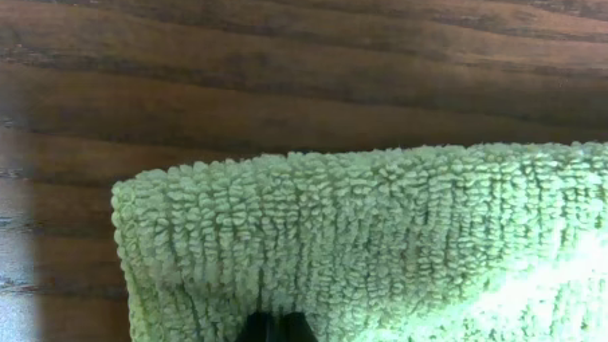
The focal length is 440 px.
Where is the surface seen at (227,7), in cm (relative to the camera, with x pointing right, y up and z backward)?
(-1.5, 3.2, -8.6)

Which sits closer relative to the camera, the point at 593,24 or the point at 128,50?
the point at 128,50

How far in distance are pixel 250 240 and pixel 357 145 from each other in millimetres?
33

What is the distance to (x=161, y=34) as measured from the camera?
0.08 metres

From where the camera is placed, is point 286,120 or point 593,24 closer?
point 286,120

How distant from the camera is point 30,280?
0.08 meters

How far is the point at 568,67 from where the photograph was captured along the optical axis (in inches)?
4.44

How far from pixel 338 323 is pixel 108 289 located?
0.160 feet

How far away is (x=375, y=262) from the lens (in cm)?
9.1

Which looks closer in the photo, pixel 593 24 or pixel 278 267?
pixel 278 267

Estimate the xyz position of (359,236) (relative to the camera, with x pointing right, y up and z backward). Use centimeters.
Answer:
(1.1, -1.3, -8.9)

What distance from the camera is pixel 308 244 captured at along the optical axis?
0.282ft

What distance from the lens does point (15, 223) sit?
8.0 centimetres

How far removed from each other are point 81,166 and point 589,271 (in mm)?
113

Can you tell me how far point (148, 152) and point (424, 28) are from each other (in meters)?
0.07

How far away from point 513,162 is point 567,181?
1.3 cm

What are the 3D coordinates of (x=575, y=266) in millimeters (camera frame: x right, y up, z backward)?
(61, -21, -101)

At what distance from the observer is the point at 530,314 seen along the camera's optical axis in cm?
10.2

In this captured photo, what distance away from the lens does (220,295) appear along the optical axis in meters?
0.09

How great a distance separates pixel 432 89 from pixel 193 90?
54mm

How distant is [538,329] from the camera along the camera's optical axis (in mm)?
103
